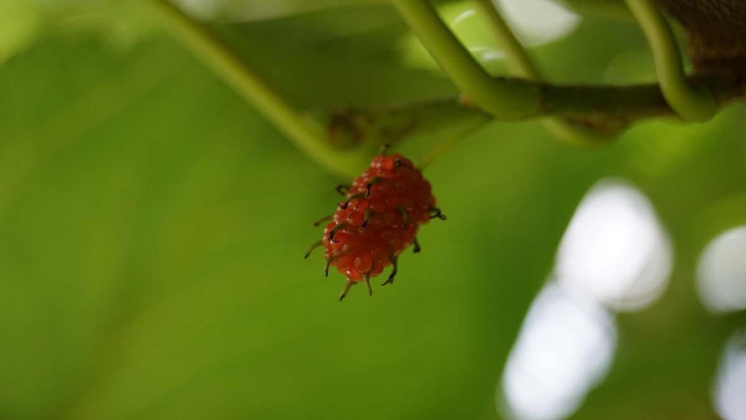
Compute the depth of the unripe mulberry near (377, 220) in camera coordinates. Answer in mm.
About 151 mm.
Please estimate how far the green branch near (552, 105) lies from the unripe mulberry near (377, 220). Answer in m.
0.026 m or so.
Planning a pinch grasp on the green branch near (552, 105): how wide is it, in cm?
I'd say 0.5 cm.
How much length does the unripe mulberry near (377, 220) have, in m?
Roughly 0.019 m at its longest.
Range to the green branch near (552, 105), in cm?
It's roughly 15.1 cm from the lens.
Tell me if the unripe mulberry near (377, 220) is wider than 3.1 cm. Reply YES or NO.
NO
